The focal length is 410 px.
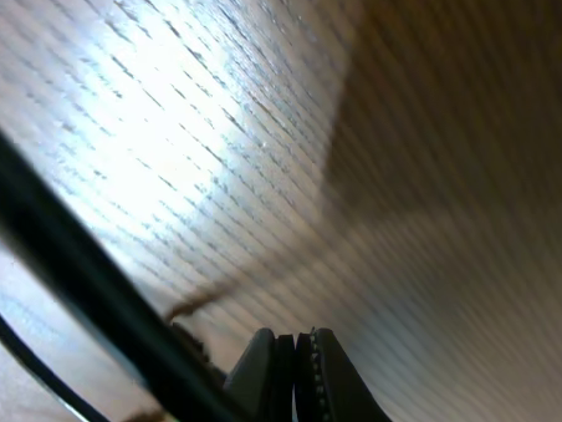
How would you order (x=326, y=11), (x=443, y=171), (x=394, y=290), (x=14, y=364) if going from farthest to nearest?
(x=14, y=364) → (x=394, y=290) → (x=443, y=171) → (x=326, y=11)

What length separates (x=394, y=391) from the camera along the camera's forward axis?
7.38 inches

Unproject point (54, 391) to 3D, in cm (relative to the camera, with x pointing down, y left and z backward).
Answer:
(8.9, 11.2, -20.2)

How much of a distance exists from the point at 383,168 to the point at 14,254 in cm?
11.9

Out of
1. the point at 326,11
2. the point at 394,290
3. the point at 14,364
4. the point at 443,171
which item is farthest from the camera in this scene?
the point at 14,364

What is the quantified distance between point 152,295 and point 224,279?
0.029 m

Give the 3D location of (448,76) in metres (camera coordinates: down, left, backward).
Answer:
(-0.030, -0.037, -0.088)

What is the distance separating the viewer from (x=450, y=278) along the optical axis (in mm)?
133

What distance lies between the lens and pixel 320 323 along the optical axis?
0.153 meters

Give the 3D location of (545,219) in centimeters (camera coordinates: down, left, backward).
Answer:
(0.3, -7.7, -11.4)

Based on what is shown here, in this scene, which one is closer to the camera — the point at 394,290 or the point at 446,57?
the point at 446,57

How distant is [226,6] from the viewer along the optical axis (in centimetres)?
8.2

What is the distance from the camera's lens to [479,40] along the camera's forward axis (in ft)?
0.272

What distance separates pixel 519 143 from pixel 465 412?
15.9cm

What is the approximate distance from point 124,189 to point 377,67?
0.075 metres

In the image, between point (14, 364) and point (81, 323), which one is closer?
point (81, 323)

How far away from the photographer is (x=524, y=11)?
0.258 ft

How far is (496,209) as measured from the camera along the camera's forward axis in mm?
112

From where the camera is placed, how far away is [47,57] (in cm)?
9.1

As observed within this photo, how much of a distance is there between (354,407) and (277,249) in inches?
2.78

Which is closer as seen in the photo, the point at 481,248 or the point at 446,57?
the point at 446,57

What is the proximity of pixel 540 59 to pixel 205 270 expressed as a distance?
0.359 feet

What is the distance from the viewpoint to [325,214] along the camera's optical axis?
0.117 metres
